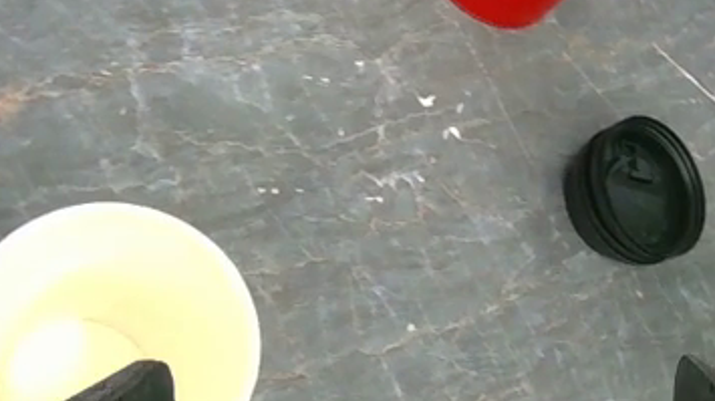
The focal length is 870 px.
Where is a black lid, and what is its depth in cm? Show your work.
Pixel: (633, 178)
Endpoints: (608, 129), (660, 260)
Apparent size = √((660 - 608)² + (260 - 129)²) = 141 px
Actual size ≈ 8.8 cm
Distance = focal length · actual size / apparent size = 870 · 8.8 / 141 = 54.3 cm
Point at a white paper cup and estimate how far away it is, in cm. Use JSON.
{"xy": [105, 289], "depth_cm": 30.5}
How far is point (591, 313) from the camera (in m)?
0.539
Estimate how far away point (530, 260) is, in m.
0.529
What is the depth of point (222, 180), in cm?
44.9
